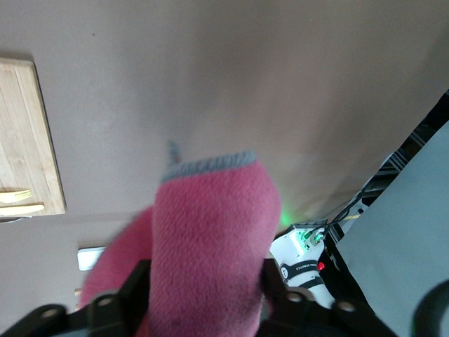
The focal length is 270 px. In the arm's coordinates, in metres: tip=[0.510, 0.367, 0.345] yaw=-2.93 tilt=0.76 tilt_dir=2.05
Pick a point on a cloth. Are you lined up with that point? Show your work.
Cloth: pixel (210, 232)
Where the gripper would land if lowered straight down: (157, 38)
Gap right in the picture ≈ 0.002 m
Gap up in the picture ≈ 0.050 m (measured in the arm's xy plane; from this camera angle, the point appears below the landing spot)
Picture right, in the arm's axes = (cos(yaw), sin(yaw)) = (cos(-2.93), sin(-2.93)) = (-0.978, -0.210)
Picture up, in the arm's axes = (-sin(yaw), cos(yaw)) = (0.210, -0.978)
Move = gap right × picture right + gap up × picture up = 0.002 × (-0.978, -0.210) + 0.050 × (0.210, -0.978) = (0.009, -0.049) m
New position = tip + move = (0.510, 0.367) + (0.009, -0.049) = (0.519, 0.318) m
Length of the move = √(0.009² + (-0.049)²) = 0.050 m
Lined up (within 0.02 m)? 0.050 ≥ 0.02, so no
